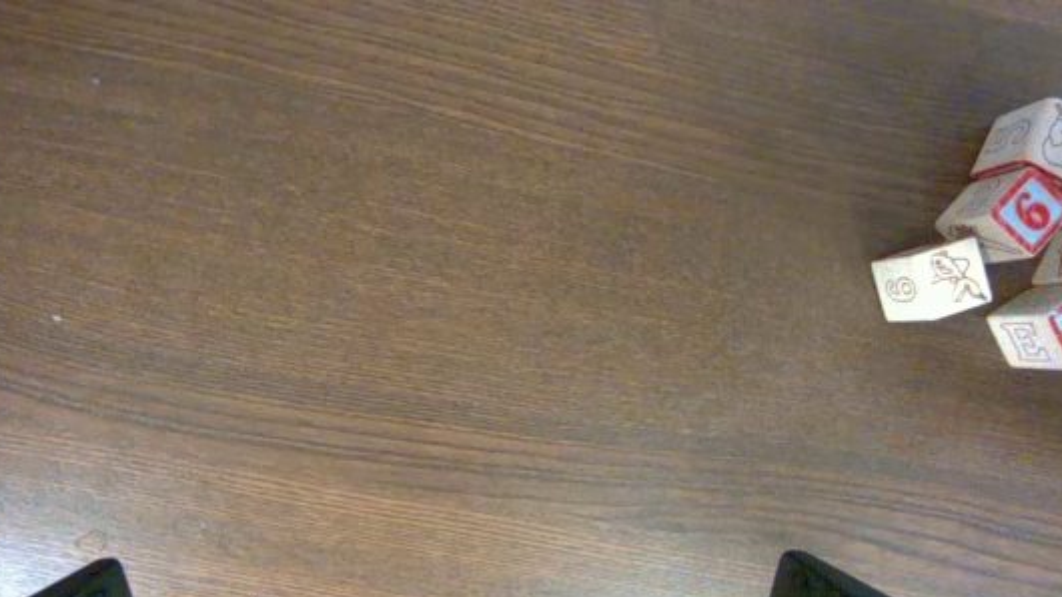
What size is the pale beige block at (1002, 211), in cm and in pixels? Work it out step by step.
True size: about 4.2 cm
Edge pixels: (971, 184), (1043, 248)
Size in the image = sqrt((1043 - 971)^2 + (248 - 184)^2) = 96 px
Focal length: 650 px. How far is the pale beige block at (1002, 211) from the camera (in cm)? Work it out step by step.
Depth = focal length * true size / size in the image = 650 * 4.2 / 96 = 28.4 cm
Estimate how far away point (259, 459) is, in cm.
30.1
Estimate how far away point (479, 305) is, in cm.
30.6
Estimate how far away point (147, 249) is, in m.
0.30
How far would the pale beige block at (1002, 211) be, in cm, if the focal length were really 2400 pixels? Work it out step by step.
Depth = focal length * true size / size in the image = 2400 * 4.2 / 96 = 105.0 cm
